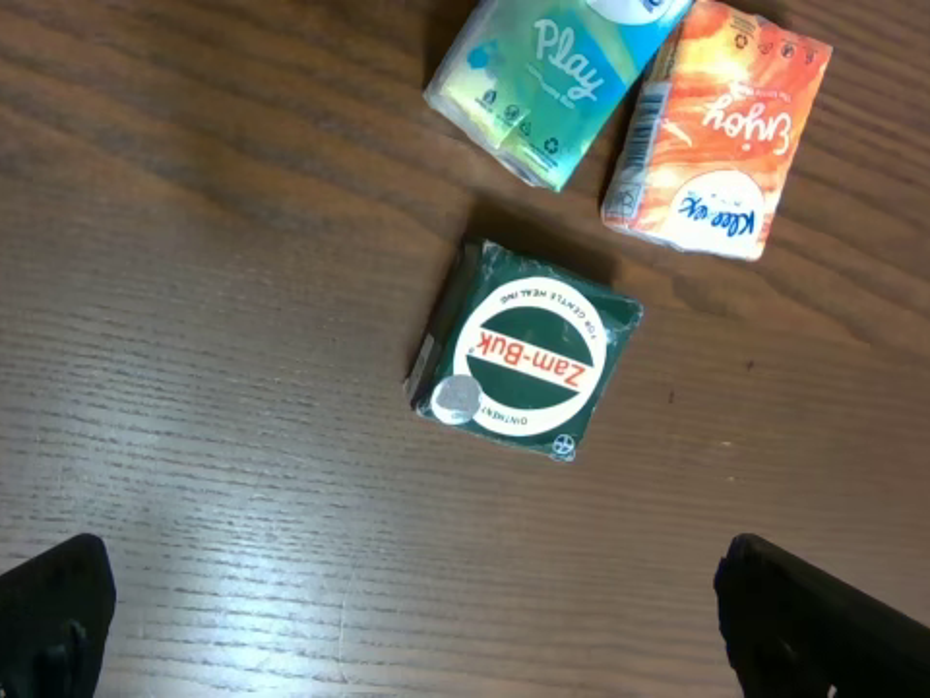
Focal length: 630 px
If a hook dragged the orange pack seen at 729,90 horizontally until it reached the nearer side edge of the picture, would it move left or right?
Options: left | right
right

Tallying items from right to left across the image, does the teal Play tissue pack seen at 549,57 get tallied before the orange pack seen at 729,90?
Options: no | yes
no

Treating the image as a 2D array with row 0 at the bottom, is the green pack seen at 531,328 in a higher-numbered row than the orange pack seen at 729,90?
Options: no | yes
no

